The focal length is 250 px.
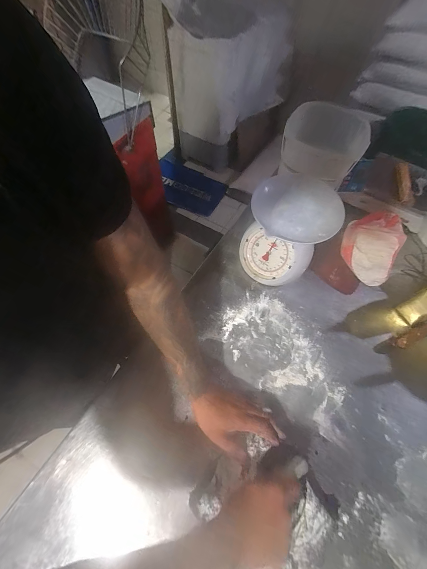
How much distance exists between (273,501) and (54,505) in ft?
1.30

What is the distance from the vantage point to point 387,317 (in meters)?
0.62

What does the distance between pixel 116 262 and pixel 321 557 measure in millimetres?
576

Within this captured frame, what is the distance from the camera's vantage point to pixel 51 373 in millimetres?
547

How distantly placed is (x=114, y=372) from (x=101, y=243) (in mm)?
415

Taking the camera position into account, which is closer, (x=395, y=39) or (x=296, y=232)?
(x=296, y=232)

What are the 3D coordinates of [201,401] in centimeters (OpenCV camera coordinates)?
(-2.2, 21.2, 45.4)

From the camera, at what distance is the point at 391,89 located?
4.159 feet

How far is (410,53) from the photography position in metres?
1.16

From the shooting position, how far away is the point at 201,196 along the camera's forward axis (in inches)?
72.21

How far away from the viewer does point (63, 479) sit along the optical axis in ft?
1.53

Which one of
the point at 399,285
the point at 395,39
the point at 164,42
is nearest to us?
the point at 399,285

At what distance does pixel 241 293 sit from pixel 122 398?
378 mm

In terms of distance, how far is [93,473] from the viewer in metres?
0.47

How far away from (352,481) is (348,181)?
29.09 inches

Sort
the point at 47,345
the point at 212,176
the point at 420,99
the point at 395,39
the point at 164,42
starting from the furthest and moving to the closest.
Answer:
1. the point at 212,176
2. the point at 164,42
3. the point at 420,99
4. the point at 395,39
5. the point at 47,345

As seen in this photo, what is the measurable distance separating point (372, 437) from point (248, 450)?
0.27 meters

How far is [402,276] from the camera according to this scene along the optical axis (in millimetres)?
677

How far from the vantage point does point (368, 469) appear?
485mm

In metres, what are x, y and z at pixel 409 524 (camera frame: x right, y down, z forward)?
(0.350, 0.429, 0.450)

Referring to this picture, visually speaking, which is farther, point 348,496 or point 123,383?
point 123,383

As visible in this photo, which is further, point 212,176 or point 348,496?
point 212,176

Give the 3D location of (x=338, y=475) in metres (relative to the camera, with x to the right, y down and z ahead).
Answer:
(0.239, 0.365, 0.481)
